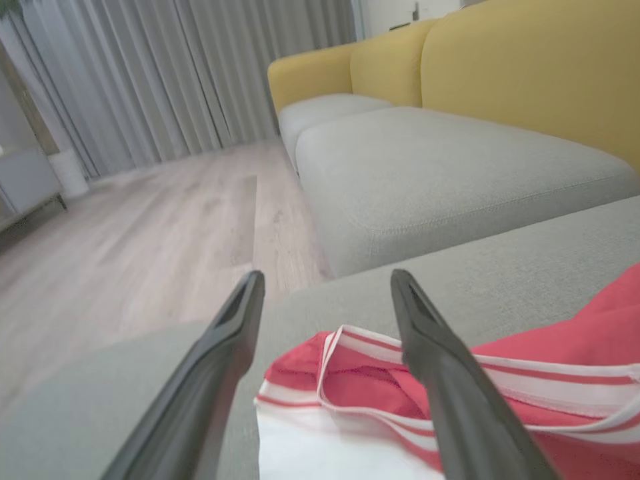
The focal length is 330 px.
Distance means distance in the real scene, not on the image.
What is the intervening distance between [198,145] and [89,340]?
9.036 feet

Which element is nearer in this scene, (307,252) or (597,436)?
(597,436)

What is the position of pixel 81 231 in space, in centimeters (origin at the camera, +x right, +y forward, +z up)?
(-141.1, 191.9, 5.3)

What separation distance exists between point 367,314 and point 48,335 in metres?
1.211

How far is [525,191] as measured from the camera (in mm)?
529

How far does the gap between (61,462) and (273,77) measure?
2.686 m

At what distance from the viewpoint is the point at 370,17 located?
2.698 m

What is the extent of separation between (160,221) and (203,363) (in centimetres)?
192.5

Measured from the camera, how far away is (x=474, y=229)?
20.25 inches

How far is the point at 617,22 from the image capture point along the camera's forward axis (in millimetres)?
585

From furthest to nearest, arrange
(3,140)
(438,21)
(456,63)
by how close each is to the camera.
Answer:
(3,140) > (438,21) > (456,63)

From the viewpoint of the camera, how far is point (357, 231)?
22.01 inches

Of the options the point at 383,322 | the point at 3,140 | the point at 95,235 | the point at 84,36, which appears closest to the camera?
the point at 383,322

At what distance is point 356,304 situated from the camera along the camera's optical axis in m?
0.310

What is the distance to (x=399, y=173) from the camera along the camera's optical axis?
64.9 cm

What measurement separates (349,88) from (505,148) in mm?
2090

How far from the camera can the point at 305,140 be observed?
4.119 feet

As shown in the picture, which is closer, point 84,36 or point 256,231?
point 256,231

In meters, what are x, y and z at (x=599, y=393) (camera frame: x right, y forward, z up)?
(0.121, 0.131, -0.066)

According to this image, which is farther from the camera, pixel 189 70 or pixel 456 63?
pixel 189 70

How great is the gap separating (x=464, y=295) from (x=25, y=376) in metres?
1.171

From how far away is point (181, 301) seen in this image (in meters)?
1.059

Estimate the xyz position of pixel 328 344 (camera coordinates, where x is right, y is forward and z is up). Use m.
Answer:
(0.005, 0.209, -0.068)
